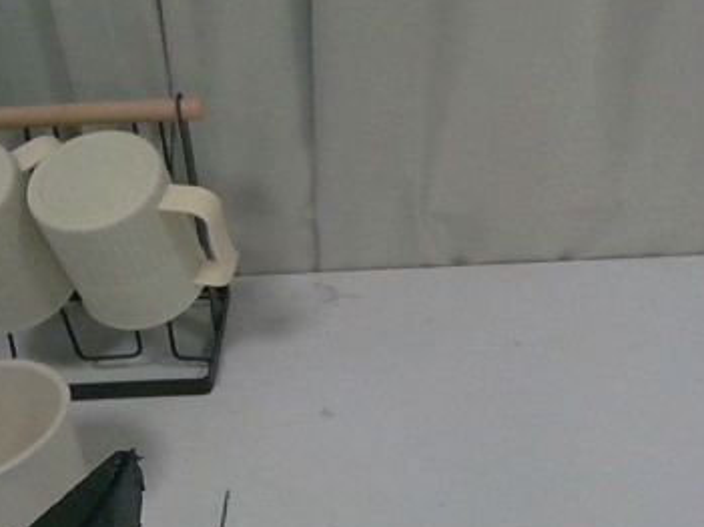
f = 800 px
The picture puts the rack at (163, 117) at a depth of 19.4 in.
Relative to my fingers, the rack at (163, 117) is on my left.
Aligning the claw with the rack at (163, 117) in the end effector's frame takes 5.4 in left and 3.6 in down.
